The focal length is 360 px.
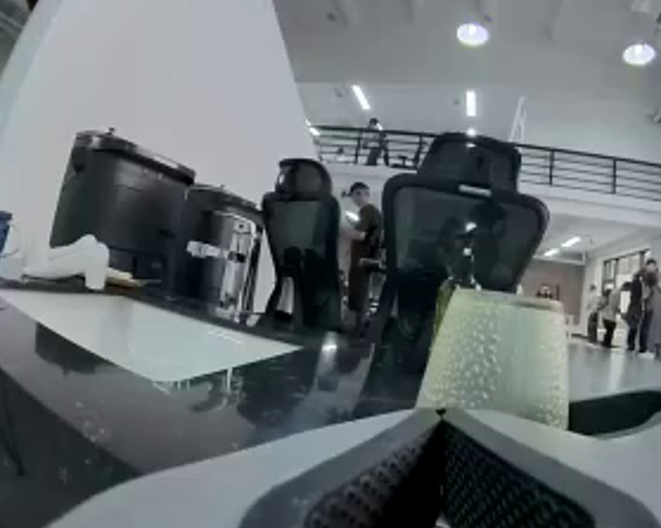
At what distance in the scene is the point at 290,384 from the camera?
339 mm

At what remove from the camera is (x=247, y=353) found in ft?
1.79

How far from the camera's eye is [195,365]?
582 millimetres

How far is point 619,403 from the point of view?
0.494 ft

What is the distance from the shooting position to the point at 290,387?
0.33 metres

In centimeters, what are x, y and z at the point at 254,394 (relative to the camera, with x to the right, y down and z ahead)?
(-6.4, 10.5, 29.4)

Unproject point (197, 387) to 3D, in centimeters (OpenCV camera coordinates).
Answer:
(-10.6, 9.6, 28.3)

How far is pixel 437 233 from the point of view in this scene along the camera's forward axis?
3.219 feet

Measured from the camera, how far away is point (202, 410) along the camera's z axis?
24.1 centimetres

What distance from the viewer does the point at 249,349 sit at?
547mm

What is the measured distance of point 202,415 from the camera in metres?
0.23
